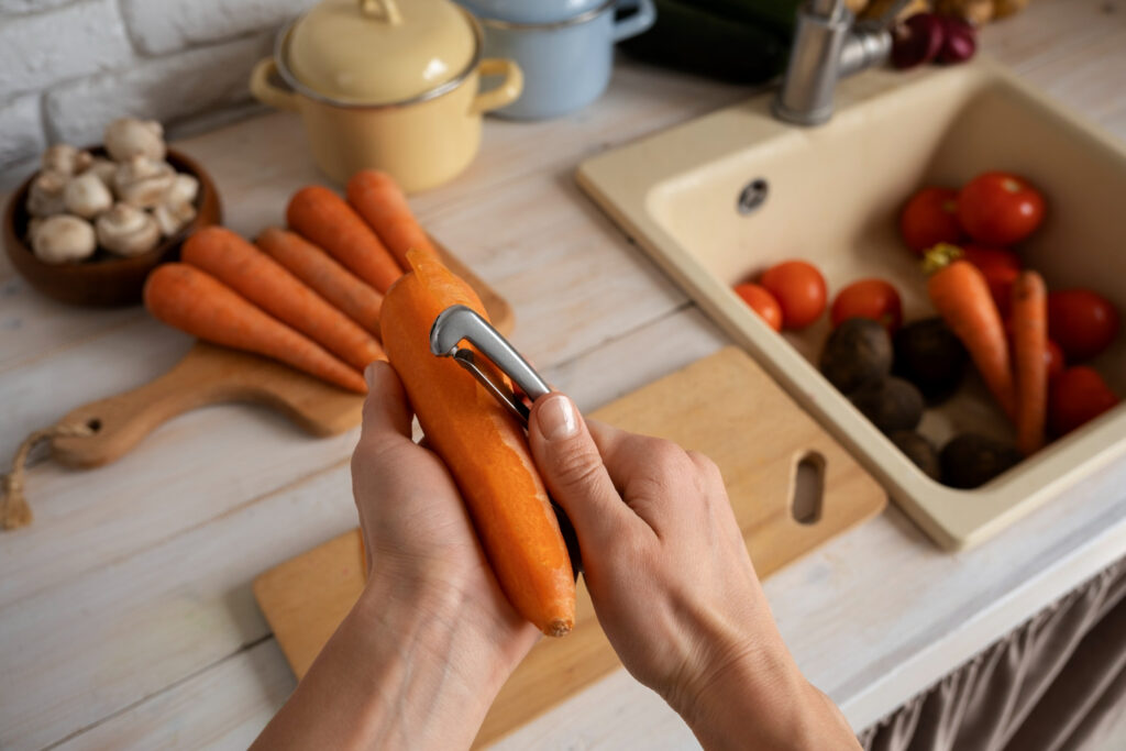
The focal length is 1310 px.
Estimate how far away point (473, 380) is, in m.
0.635
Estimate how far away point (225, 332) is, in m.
0.813
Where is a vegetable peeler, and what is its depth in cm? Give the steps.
Pixel: (507, 364)
Edges: (455, 306), (581, 569)
Size in the image = √((581 − 455)² + (569 − 306)²) = 292 px
Real size ≈ 13.5 cm
Distance = focal length × real size / size in the image = 1310 × 13.5 / 292 = 60.6 cm
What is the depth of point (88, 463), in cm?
76.8
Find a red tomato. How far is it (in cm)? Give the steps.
Pixel: (1000, 208)
Edges: (958, 206), (1042, 210)
Size in the image = √((1042 − 958)² + (210 − 206)²) = 84 px
Real size ≈ 6.7 cm
Distance = focal length × real size / size in the image = 1310 × 6.7 / 84 = 104.5 cm
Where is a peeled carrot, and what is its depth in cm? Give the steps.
Pixel: (479, 451)
Edges: (409, 254), (564, 632)
Size in the image = √((564 − 409)² + (632 − 254)²) = 409 px
Real size ≈ 19.5 cm
Distance = focal length × real size / size in the image = 1310 × 19.5 / 409 = 62.5 cm
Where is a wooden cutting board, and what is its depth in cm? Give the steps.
Pixel: (230, 385)
Edges: (51, 446), (510, 311)
Size in the image = √((510 − 51)² + (446 − 311)²) = 478 px
Real size ≈ 29.4 cm
Distance = focal length × real size / size in the image = 1310 × 29.4 / 478 = 80.6 cm
